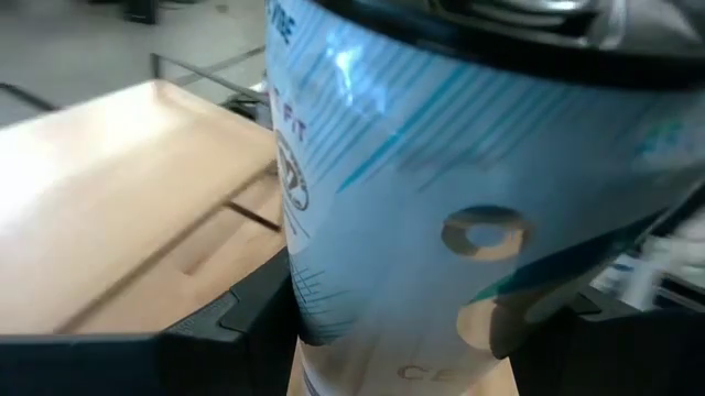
The depth at the spot at (167,271) is 41.3 centimetres.
Along the camera's viewing axis, the spot at (161,117) is 38.5 centimetres out.
Given the spot at (116,29) and the spot at (602,176), the farther one from the lens is the spot at (116,29).
The depth of the spot at (619,234) is 5.2 centimetres.
As far as I can tell, the spot at (149,319) is 36.6 centimetres from the camera.
